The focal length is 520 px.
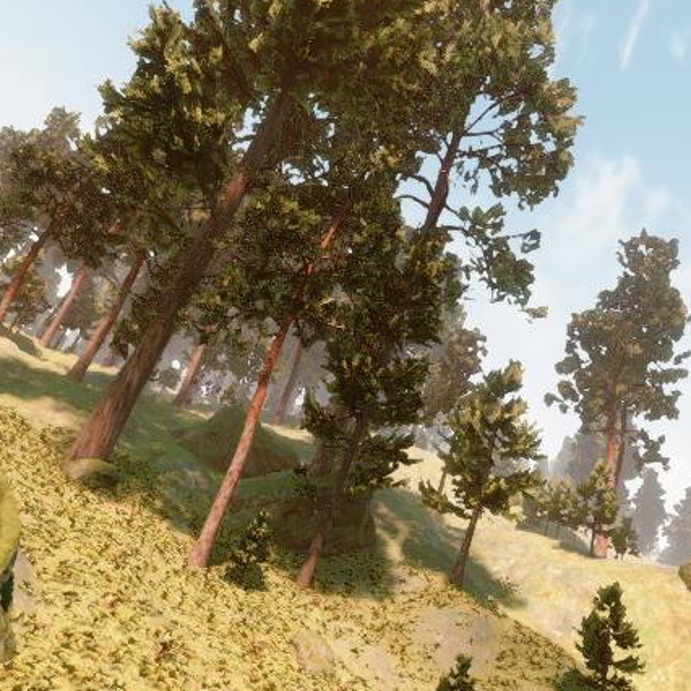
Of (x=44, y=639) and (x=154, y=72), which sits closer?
(x=44, y=639)

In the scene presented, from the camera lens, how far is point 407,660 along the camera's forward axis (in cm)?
2587

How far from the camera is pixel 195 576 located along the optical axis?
80.5 ft

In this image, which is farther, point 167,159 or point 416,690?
point 167,159

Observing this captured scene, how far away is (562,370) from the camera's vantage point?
68.3 metres

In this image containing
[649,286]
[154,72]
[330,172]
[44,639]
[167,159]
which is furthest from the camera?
[649,286]

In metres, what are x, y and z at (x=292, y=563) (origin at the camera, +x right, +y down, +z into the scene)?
(-3.02, 13.09, 31.92)

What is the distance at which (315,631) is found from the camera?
82.1ft

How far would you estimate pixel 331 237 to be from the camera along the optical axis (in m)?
34.1

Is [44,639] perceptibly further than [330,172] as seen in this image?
No

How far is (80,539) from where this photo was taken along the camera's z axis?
21.7m

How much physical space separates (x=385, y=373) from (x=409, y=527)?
16.9m

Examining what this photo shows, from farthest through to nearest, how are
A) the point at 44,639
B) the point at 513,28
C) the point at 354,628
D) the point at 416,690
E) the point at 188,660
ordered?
1. the point at 513,28
2. the point at 354,628
3. the point at 416,690
4. the point at 188,660
5. the point at 44,639

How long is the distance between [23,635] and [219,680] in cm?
603

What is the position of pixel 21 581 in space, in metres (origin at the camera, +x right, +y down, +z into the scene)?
(-9.62, 7.06, 16.56)

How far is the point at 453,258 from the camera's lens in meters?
44.4

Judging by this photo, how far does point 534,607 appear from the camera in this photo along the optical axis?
38208 millimetres

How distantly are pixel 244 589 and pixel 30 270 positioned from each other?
137 ft

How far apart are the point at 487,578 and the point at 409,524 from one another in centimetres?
754

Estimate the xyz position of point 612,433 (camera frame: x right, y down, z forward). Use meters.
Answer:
(31.05, 10.19, 58.16)

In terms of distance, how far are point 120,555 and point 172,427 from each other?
25.5 metres

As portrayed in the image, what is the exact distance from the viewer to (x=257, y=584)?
2749 centimetres

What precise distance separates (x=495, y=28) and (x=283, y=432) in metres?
49.6
